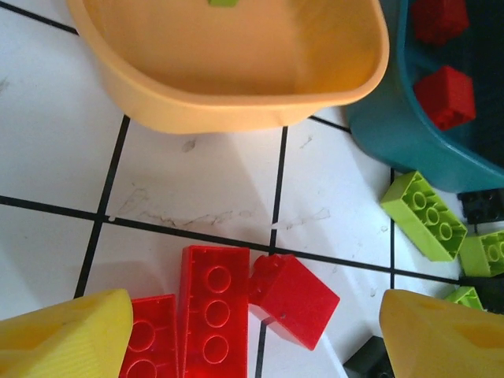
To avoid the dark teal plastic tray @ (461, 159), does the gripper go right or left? left
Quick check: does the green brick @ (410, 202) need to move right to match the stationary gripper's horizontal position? no
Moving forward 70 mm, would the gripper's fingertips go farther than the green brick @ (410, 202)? no
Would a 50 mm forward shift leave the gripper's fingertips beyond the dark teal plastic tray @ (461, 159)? no
